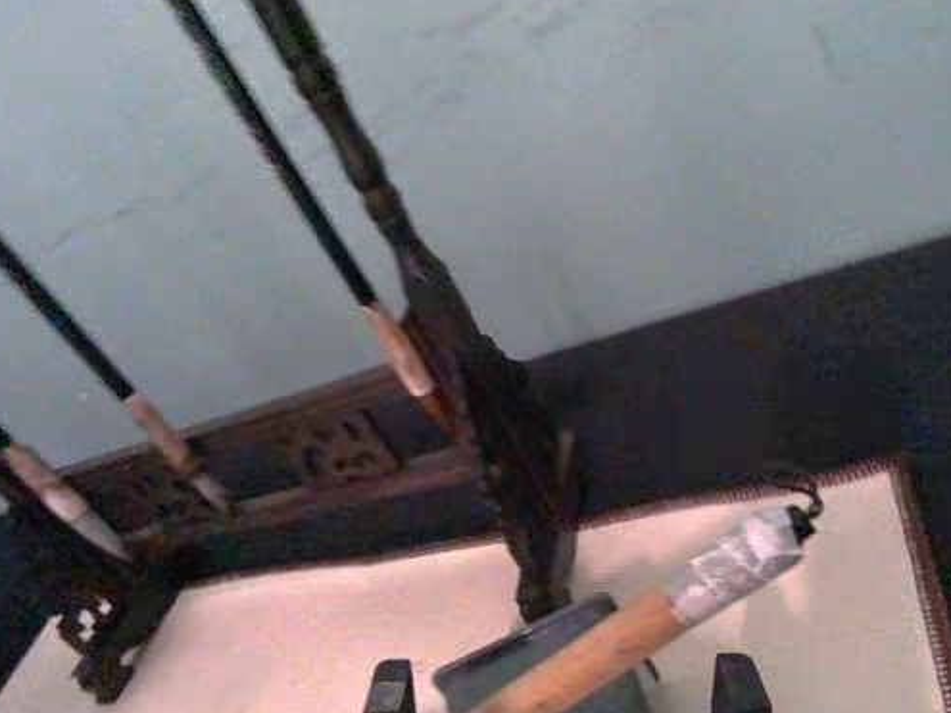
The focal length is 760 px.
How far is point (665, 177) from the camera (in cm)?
38.6
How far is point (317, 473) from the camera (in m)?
0.329
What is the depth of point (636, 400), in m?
0.386
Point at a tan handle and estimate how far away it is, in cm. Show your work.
Pixel: (644, 625)
Opposite edges: (538, 666), (567, 709)
Apparent size = sqrt((567 - 538)^2 + (709 - 666)^2) = 52 px
Real size ≈ 1.3 cm
Depth = focal length * real size / apparent size = 760 * 1.3 / 52 = 19.0 cm
